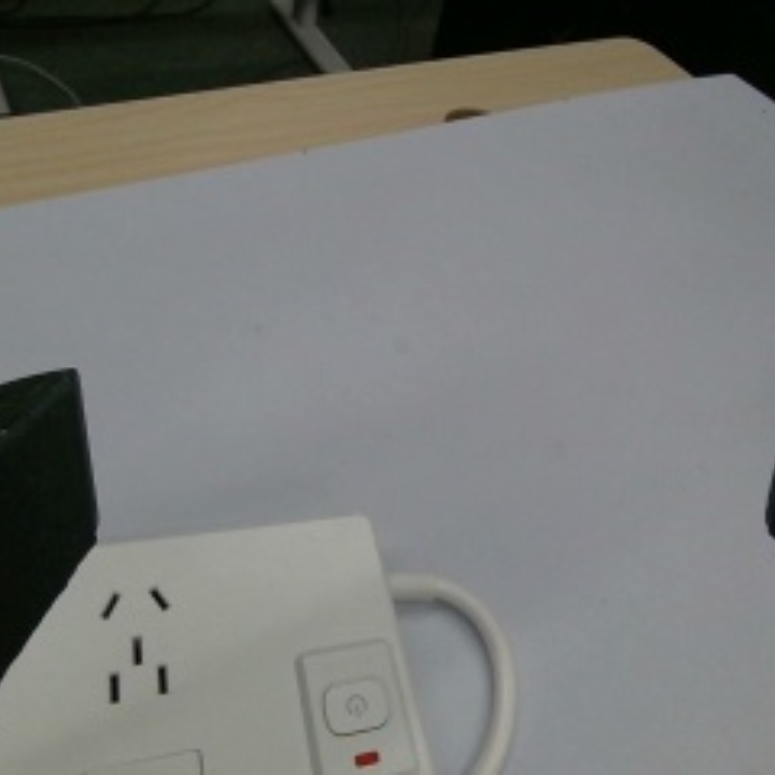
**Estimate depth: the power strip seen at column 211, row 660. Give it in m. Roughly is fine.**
Roughly 0.20 meters.

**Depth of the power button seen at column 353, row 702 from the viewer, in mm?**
Roughly 197 millimeters.

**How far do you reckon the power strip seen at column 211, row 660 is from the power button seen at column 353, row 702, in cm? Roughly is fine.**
Roughly 4 centimeters.

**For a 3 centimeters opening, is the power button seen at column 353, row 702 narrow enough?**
Yes.

